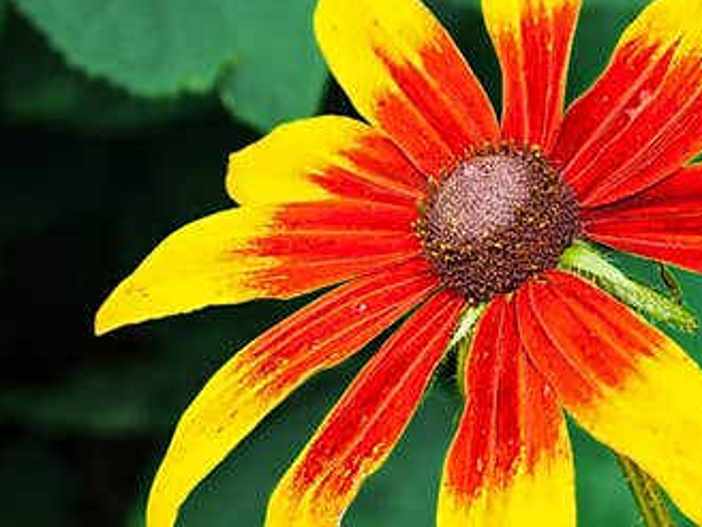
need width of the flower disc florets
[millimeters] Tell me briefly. Close to 16 millimetres.
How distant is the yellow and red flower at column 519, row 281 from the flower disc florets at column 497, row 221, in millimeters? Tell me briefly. Looks like 7 millimetres.
